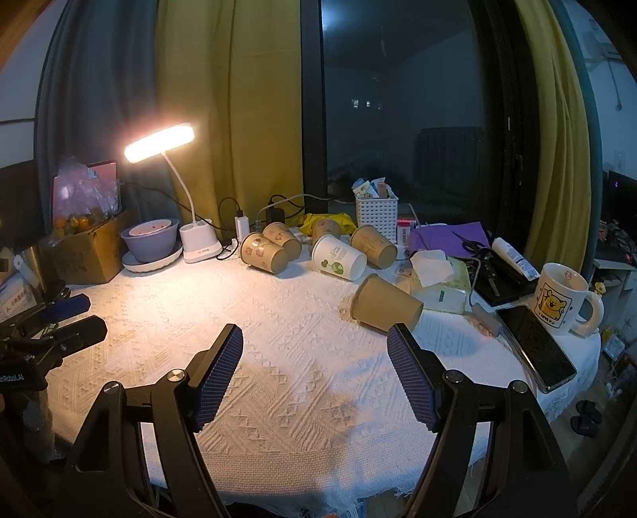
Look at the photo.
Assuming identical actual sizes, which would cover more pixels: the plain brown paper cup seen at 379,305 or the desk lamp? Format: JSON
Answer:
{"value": "the plain brown paper cup"}
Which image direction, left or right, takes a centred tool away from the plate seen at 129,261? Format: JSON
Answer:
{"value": "right"}
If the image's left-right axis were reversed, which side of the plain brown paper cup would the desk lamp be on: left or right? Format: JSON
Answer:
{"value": "right"}
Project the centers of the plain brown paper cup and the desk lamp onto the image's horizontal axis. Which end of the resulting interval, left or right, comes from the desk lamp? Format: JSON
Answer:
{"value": "left"}
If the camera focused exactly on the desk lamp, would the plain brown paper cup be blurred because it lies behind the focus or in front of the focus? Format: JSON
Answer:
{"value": "in front of the focus"}
